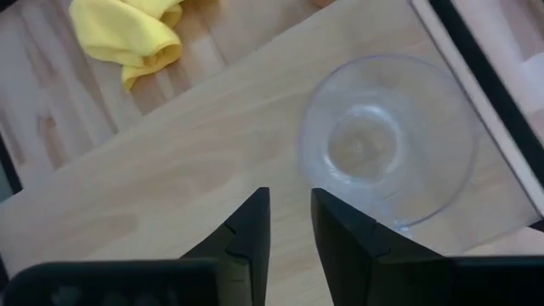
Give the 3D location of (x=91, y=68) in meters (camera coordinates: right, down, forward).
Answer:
(-0.269, -0.126, 0.412)

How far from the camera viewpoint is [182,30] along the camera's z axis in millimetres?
387

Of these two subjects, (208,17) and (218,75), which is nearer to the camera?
(218,75)

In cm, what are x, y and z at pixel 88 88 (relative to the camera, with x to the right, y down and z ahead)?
(-27.2, -9.5, 41.2)

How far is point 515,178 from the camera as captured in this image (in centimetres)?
18.0

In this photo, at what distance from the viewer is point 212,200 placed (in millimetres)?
218

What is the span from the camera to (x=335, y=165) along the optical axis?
20.2 centimetres

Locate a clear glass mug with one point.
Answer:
(387,140)

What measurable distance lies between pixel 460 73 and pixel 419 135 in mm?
48

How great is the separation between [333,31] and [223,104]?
99 millimetres

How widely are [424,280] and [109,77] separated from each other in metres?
0.47

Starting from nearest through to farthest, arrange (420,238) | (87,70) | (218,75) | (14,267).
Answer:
(420,238)
(218,75)
(14,267)
(87,70)

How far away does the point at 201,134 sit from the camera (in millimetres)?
221

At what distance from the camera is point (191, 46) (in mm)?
384

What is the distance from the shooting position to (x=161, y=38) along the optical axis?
34.2 cm

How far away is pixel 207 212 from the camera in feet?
0.72

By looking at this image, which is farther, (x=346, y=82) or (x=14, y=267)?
(x=14, y=267)

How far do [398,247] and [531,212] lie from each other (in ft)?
0.59
